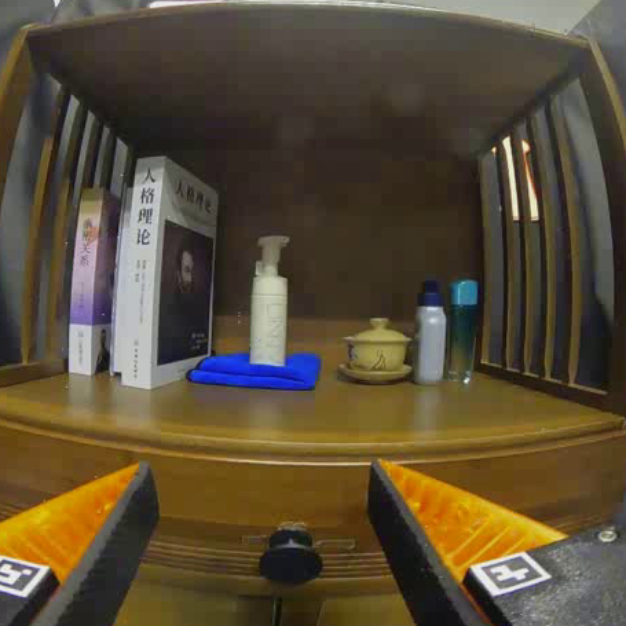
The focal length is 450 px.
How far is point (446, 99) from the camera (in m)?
0.443
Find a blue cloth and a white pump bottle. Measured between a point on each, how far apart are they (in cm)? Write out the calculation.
Blue cloth: at (227, 372), depth ≈ 47.5 cm
White pump bottle: at (270, 285), depth ≈ 53.1 cm
Gap across the image ≈ 11.6 cm
Depth gap = 53.1 − 47.5 = 5.6 cm
Distance = √(gap across the image² + depth gap²) = √(11.6² + 5.6²) = 12.9 cm
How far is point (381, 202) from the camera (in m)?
0.638
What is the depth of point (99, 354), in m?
0.487
